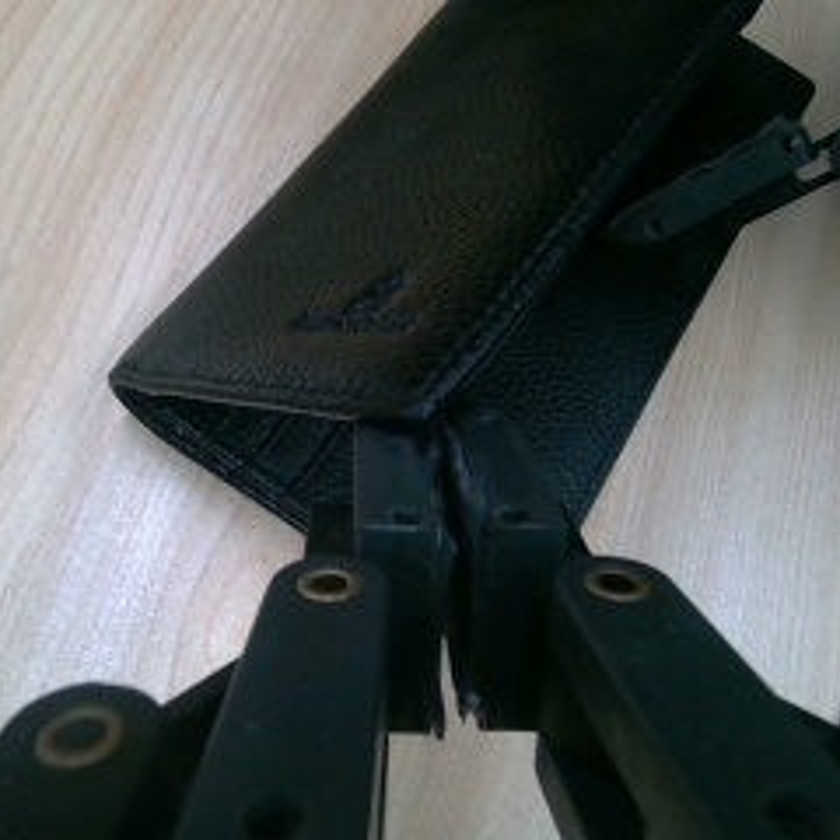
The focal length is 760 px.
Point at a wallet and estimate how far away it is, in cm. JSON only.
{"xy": [425, 288], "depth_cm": 10.4}
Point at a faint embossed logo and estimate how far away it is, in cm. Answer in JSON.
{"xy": [369, 316], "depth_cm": 10.8}
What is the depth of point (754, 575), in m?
0.172
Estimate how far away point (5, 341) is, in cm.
16.8
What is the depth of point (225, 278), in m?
0.155
